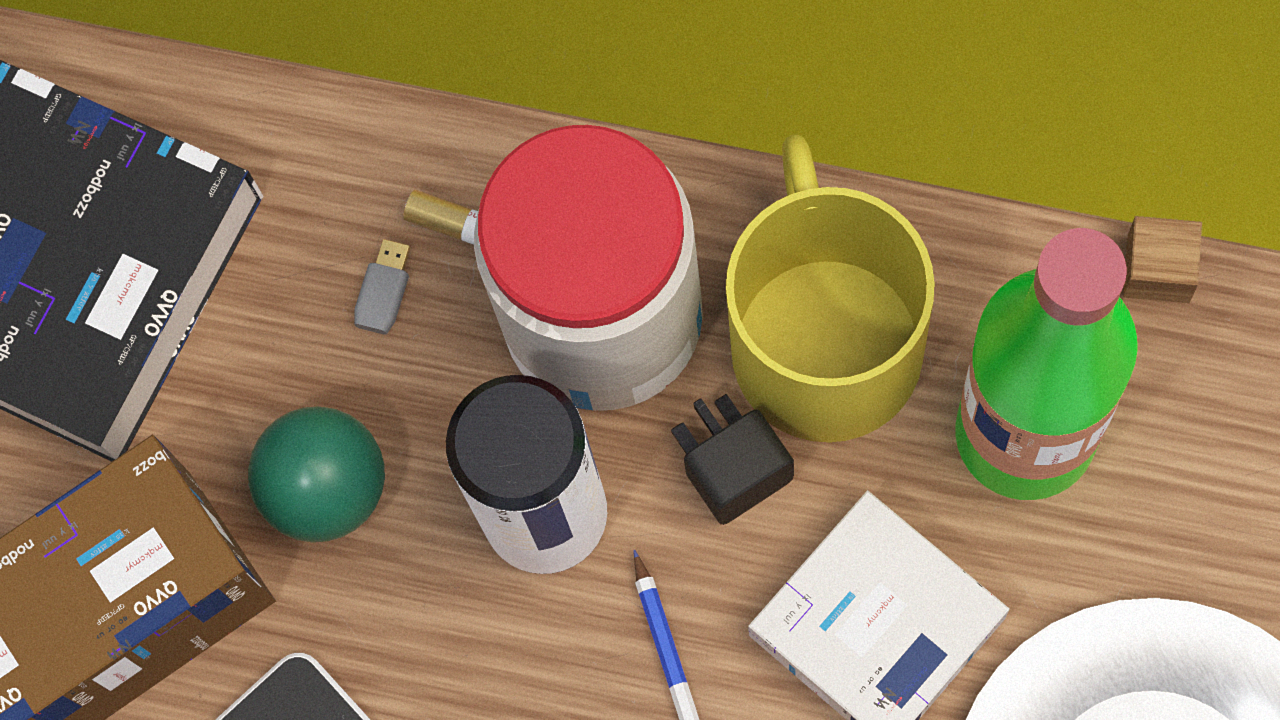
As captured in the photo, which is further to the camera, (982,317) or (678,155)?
(678,155)

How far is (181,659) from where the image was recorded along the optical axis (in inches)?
44.57

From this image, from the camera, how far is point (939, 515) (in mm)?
1142

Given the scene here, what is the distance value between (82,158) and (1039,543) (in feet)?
1.444

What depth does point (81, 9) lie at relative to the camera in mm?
2015

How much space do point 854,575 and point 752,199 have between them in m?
0.178

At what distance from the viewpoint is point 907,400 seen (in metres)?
1.155

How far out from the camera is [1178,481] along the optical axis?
1.140 metres

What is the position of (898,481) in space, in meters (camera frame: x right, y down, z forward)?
(0.109, 0.051, 1.147)

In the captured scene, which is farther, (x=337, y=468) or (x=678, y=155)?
(x=678, y=155)

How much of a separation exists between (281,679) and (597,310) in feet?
0.735

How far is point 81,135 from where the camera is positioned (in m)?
1.171

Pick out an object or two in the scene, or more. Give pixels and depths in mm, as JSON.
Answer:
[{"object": "USB stick", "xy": [382, 289], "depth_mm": 1171}, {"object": "bottle", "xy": [1048, 369], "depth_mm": 983}]

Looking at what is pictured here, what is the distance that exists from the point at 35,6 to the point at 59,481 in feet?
3.050

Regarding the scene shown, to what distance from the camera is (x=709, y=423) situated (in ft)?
3.692

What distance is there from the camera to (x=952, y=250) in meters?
1.172

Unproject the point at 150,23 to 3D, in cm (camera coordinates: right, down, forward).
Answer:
(-36.3, -24.9, 200.9)

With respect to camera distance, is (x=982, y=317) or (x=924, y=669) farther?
(x=924, y=669)
